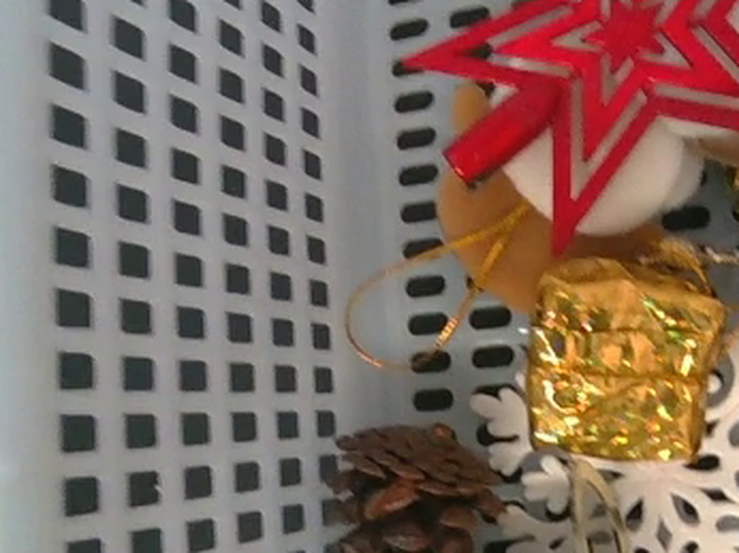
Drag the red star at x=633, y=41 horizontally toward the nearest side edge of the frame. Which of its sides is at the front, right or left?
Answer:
right
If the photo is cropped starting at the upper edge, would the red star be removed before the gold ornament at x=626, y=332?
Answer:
yes
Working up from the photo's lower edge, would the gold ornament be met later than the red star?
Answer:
no
